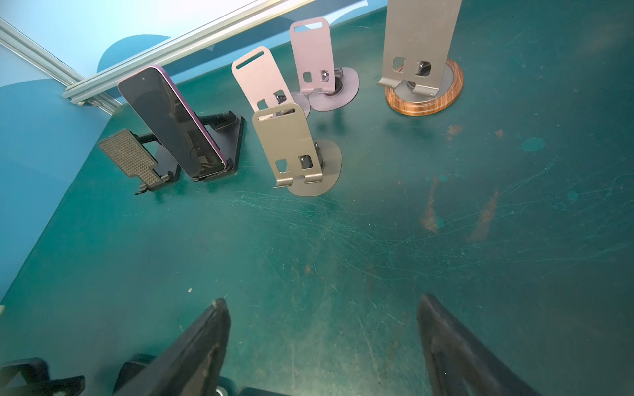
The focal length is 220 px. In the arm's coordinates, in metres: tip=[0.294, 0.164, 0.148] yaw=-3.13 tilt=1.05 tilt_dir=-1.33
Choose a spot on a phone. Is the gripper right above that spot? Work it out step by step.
Phone: at (148, 89)
Going straight down, the gripper lands at: (370, 316)
Offset right in the image ≈ -0.221 m
Offset up in the image ≈ 0.227 m
Image right, in the arm's axes = (cos(yaw), sin(yaw)) = (cos(-3.13), sin(-3.13)) = (-1.000, -0.012)
Image up, in the arm's axes = (-sin(yaw), cos(yaw)) = (0.012, -1.000)
Move = offset right * image right + offset up * image up = -0.221 * (-1.000, -0.012) + 0.227 * (0.012, -1.000) = (0.224, -0.224) m
Goal = tip + move = (0.294, 0.164) + (0.224, -0.224) = (0.518, -0.060) m
Length of the move = sqrt(0.224^2 + (-0.224)^2) = 0.317 m
Lined up (within 0.02 m)? 0.317 >= 0.02, so no
